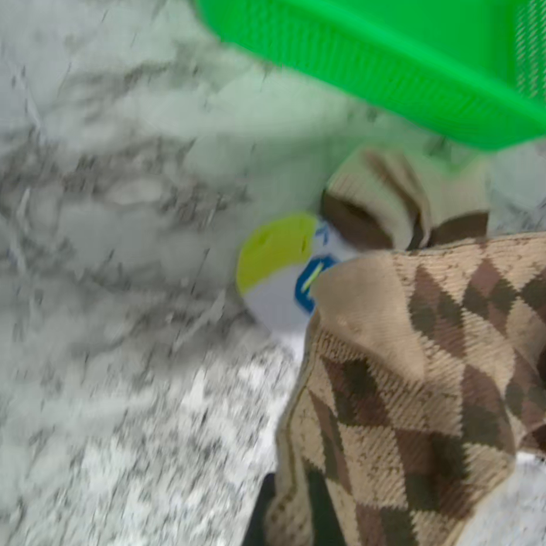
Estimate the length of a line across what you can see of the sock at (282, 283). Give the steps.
Real span ≈ 7.8 cm
Endpoints: (261, 323), (317, 217)
Span in pixels = √((317 − 261)² + (323 − 217)²) = 120 px
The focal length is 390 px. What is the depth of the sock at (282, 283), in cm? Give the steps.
Distance = focal length × real span / span in pixels = 390 × 7.8 / 120 = 25.4 cm
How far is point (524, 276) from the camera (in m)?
0.152
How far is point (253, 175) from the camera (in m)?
0.284
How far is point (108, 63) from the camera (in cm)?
25.8
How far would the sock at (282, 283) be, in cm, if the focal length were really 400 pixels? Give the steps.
Distance = focal length × real span / span in pixels = 400 × 7.8 / 120 = 26.0 cm
